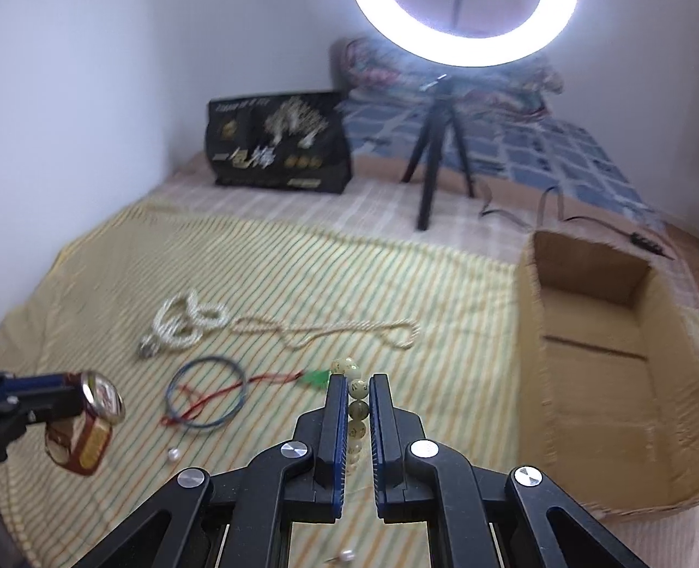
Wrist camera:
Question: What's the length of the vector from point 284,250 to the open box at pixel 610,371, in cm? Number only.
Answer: 35.8

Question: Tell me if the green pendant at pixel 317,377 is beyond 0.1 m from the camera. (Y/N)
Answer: Y

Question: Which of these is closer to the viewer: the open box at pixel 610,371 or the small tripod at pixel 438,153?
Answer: open box

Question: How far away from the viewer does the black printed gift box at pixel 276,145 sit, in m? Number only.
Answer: 0.463

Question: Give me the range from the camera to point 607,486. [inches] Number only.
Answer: 6.0

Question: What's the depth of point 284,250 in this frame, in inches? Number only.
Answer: 14.6

